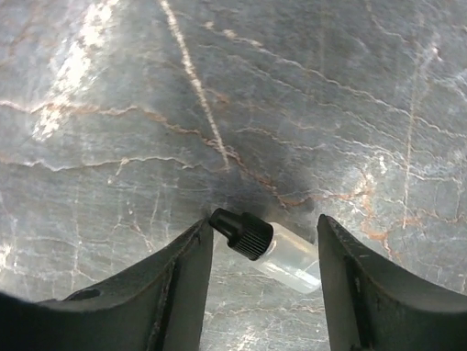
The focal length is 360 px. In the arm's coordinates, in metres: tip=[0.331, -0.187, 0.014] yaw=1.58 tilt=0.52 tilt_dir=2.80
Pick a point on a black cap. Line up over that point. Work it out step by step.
Black cap: at (250, 235)
Going straight down, the gripper lands at: (264, 226)
Gap right in the picture ≈ -0.007 m
Gap up in the picture ≈ 0.002 m
Picture right, in the arm's axes = (cos(yaw), sin(yaw)) = (cos(1.58), sin(1.58)) = (-0.009, 1.000)
Picture up, in the arm's axes = (-sin(yaw), cos(yaw)) = (-1.000, -0.009)
Move = gap right × picture right + gap up × picture up = -0.007 × (-0.009, 1.000) + 0.002 × (-1.000, -0.009) = (-0.002, -0.007) m
New position = tip + move = (0.331, -0.187) + (-0.002, -0.007) = (0.329, -0.194) m
Distance to move = √((-0.002)² + (-0.007)²) = 0.007 m
Lined up already (within 0.02 m)? 0.007 < 0.02, so yes
